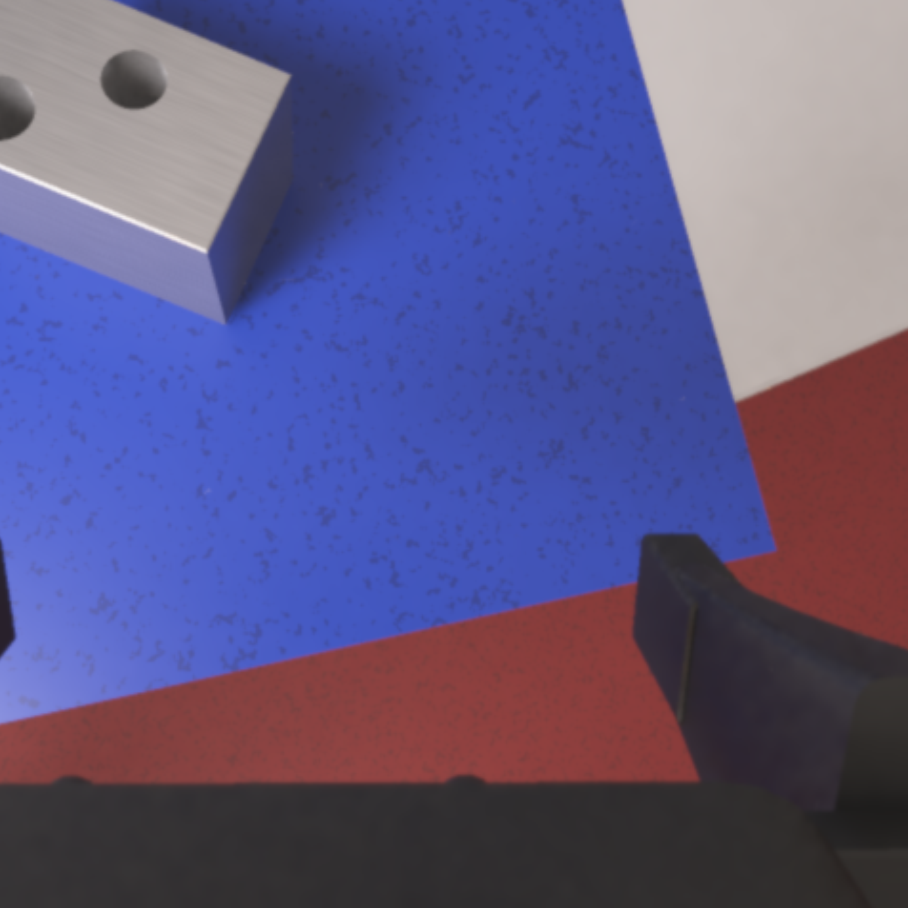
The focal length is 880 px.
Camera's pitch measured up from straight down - 14°
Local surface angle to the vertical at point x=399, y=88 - 90°
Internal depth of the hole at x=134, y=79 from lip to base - 0.02 m
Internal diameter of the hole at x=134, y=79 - 0.02 m
